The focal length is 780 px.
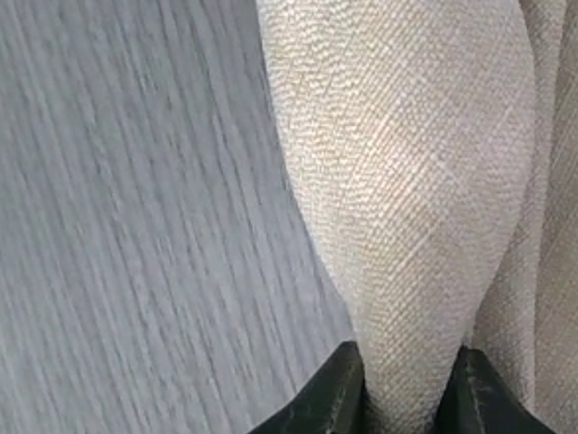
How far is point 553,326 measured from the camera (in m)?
0.14

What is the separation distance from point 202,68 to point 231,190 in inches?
1.00

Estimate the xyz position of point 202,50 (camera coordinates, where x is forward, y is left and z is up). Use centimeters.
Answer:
(16.5, 1.7, 3.3)

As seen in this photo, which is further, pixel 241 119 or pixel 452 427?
pixel 241 119

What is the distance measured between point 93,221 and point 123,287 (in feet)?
0.05

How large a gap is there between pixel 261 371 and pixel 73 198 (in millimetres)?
55

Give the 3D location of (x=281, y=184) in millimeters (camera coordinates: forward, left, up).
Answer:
(161, 1, 6)

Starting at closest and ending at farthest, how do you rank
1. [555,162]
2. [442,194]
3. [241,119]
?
[442,194], [555,162], [241,119]

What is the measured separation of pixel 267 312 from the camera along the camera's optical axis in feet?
0.54

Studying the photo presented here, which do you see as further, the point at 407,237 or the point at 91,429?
the point at 91,429

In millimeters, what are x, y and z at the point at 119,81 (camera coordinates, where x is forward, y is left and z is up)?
(172, 34, 28)

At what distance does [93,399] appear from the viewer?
180 mm

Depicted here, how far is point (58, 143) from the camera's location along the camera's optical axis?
0.18m

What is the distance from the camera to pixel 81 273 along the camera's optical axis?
0.585 ft

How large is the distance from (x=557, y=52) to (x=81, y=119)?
0.10 meters

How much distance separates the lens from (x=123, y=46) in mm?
171

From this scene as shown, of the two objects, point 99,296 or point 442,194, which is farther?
point 99,296

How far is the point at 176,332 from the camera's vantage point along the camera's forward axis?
0.17 m

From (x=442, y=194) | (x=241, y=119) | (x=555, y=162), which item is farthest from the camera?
(x=241, y=119)

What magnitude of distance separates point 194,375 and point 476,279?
75 mm

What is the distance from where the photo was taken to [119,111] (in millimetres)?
172

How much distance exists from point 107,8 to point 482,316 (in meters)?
0.10

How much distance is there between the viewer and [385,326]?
0.12m
